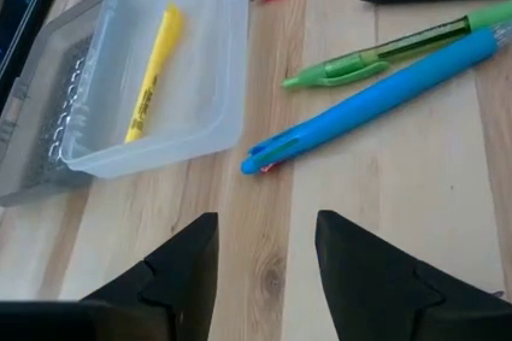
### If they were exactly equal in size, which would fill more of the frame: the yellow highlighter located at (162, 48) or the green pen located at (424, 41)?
the green pen

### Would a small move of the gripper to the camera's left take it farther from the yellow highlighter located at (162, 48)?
no

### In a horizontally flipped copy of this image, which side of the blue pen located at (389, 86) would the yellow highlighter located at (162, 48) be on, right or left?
right

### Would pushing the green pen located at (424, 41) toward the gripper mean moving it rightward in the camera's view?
no

